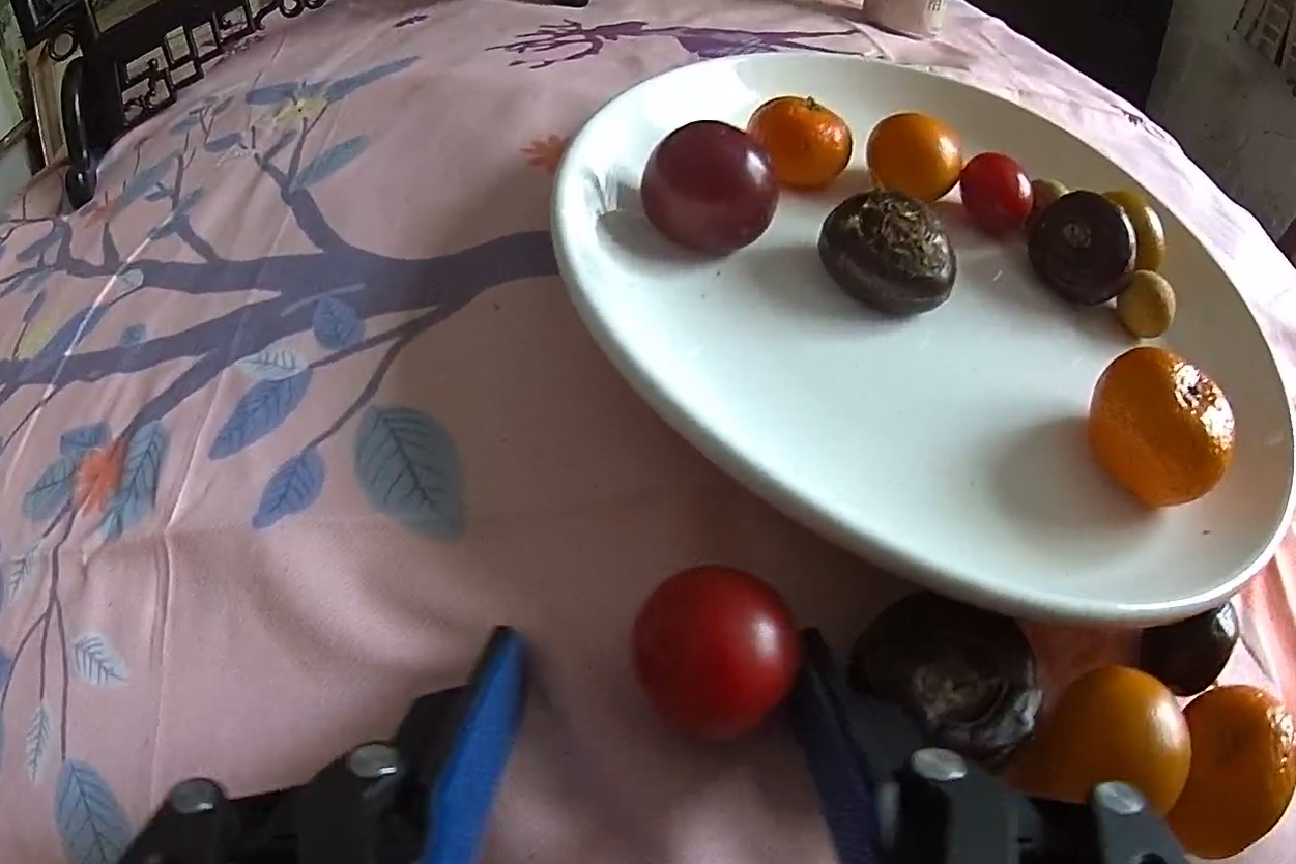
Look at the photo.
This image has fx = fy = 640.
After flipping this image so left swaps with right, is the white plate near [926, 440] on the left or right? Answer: Left
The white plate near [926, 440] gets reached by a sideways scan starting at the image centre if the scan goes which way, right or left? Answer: Right
